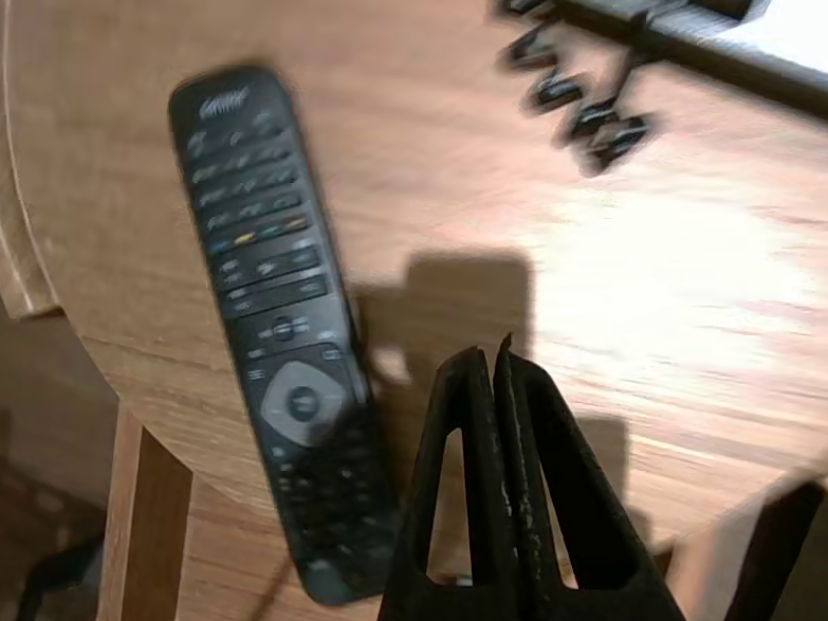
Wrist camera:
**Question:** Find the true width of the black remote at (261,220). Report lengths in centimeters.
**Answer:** Roughly 4.7 cm.

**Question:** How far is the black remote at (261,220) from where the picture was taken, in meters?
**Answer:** It's 0.247 m away.

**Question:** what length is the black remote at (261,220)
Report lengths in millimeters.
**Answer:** Probably 204 mm.

